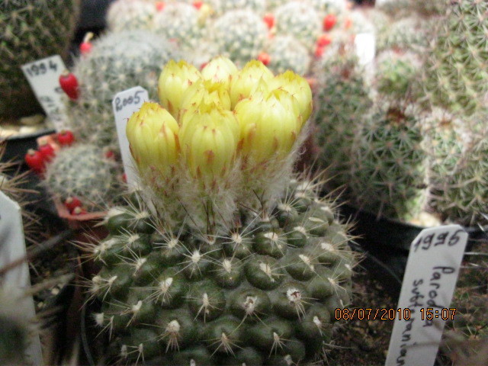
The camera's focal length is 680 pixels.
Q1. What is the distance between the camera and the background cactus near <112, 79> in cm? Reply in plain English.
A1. From where the picture was taken, the background cactus near <112, 79> is about 25.3cm away.

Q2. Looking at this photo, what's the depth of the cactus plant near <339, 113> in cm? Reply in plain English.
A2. From the viewpoint of this photo, the cactus plant near <339, 113> is 27.0cm away.

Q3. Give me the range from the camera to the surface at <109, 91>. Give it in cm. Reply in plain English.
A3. The surface at <109, 91> has a depth from the camera of 25.3cm.

